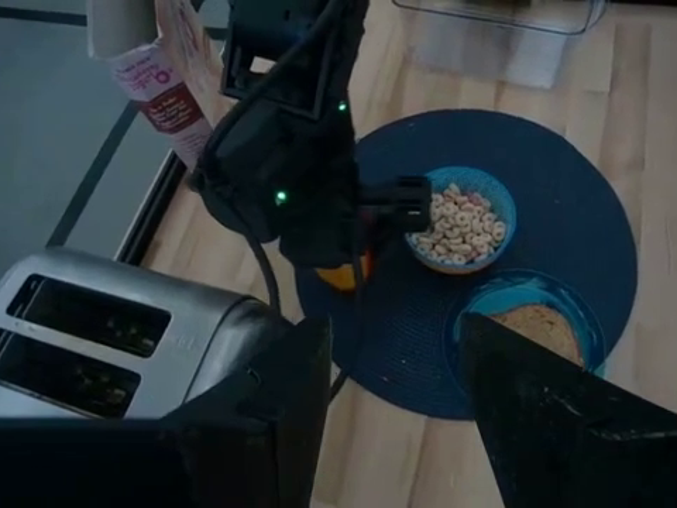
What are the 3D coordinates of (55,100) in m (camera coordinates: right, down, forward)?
(-1.263, -0.685, 2.104)

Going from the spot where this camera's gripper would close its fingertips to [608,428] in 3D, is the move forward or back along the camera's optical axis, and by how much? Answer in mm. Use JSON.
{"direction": "back", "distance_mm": 53}

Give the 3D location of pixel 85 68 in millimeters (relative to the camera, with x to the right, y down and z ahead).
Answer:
(-1164, -855, 2161)

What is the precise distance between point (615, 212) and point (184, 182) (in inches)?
21.40

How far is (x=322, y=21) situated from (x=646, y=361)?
43.5 centimetres

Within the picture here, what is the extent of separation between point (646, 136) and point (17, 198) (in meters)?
2.155

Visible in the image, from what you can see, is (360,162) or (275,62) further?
(360,162)

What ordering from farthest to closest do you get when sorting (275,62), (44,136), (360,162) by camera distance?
(44,136) > (360,162) > (275,62)

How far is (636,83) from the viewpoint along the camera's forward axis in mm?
569

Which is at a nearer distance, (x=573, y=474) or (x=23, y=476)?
(x=23, y=476)

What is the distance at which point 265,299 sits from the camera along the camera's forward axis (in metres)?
0.538

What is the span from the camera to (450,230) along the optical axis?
0.478 m

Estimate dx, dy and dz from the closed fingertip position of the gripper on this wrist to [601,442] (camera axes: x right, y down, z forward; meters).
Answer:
(0.017, 0.003, -0.054)

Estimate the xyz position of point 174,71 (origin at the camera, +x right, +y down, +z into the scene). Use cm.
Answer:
(-13.0, -14.5, 37.0)

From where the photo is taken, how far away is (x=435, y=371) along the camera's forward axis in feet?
1.530

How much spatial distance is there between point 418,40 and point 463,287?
1.276 ft

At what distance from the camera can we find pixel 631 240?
483 mm

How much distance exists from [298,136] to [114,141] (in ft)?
6.279

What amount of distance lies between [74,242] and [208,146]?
1.743 m

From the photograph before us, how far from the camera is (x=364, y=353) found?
19.26 inches

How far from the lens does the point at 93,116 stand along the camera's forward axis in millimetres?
2022

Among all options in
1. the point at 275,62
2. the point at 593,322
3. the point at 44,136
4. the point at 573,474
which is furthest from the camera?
the point at 44,136

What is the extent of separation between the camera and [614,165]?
527 millimetres

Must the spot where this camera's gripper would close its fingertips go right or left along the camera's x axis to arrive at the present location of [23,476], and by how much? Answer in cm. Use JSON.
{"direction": "left", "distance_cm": 4.0}

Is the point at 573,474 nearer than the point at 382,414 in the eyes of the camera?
Yes

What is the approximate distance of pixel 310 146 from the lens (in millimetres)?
301

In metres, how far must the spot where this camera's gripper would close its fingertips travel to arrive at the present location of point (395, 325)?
0.393
